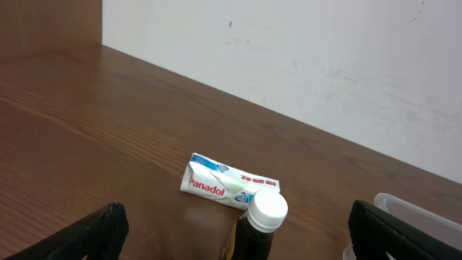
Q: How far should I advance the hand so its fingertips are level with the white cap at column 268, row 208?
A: about 0.068 metres
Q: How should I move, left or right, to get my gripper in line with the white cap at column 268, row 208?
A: right
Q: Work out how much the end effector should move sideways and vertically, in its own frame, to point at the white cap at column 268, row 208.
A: 0.029 metres to the right, then 0.064 metres down
